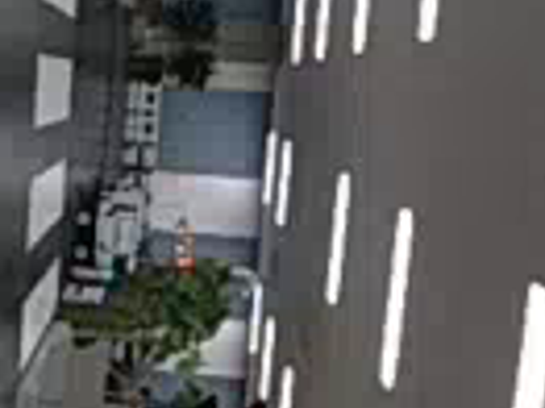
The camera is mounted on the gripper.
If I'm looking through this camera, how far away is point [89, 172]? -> 397.2 in.
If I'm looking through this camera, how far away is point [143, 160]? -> 487.7 in.
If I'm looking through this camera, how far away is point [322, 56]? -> 401.7 in.
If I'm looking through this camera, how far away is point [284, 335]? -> 431.8 in.
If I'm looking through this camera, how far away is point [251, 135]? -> 490.7 in.
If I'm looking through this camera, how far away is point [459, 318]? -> 205.5 in.
